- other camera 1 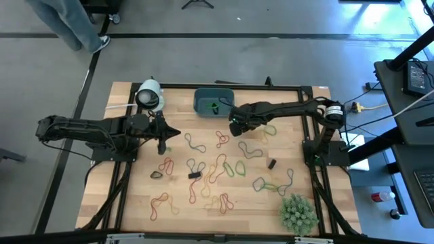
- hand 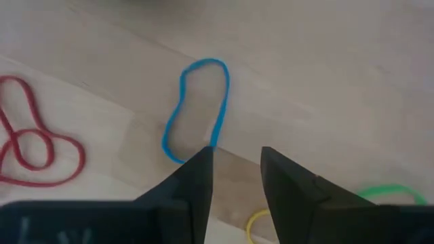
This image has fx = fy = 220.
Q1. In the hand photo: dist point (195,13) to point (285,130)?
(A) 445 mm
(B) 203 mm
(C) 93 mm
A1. (C) 93 mm

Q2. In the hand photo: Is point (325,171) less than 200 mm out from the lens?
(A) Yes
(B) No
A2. (A) Yes

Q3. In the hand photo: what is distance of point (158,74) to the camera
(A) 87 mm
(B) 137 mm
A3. (B) 137 mm

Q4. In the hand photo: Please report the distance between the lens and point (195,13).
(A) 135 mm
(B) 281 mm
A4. (A) 135 mm

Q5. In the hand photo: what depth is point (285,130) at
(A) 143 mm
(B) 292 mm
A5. (A) 143 mm

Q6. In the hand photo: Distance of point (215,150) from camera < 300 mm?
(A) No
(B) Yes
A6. (B) Yes

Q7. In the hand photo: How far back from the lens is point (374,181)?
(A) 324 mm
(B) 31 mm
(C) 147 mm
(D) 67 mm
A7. (C) 147 mm

